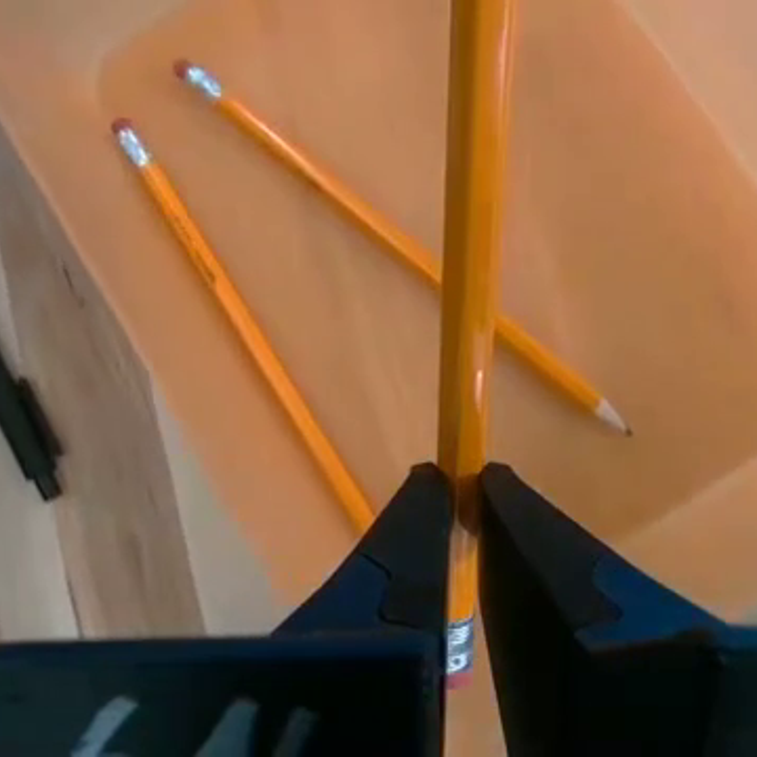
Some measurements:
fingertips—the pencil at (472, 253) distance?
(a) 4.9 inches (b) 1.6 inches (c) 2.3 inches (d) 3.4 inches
b
